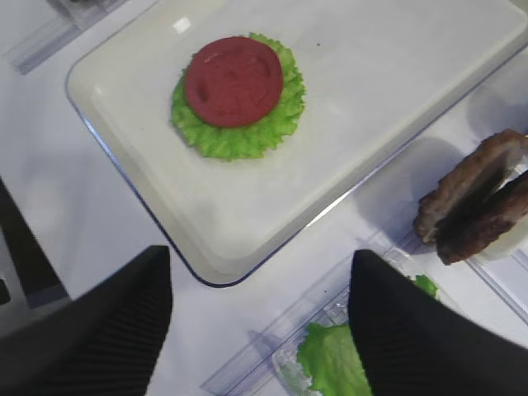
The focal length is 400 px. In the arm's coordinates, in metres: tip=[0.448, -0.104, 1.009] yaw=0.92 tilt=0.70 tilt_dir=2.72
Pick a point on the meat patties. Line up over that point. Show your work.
Meat patties: at (478, 199)
Where the gripper would land: (311, 295)
Error right in the image ≈ 0.110 m
Error up in the image ≈ 0.057 m
Image right, in the arm's axes = (cos(yaw), sin(yaw)) = (cos(0.92), sin(0.92)) = (0.606, 0.796)
Image up, in the arm's axes = (-sin(yaw), cos(yaw)) = (-0.796, 0.606)
Move = error right × image right + error up × image up = 0.110 × (0.606, 0.796) + 0.057 × (-0.796, 0.606) = (0.021, 0.122) m
New position = tip + move = (0.448, -0.104) + (0.021, 0.122) = (0.469, 0.018) m
Distance to move = √(0.021² + 0.122²) = 0.124 m
Lined up already (within 0.02 m)? 0.124 ≥ 0.02, so no
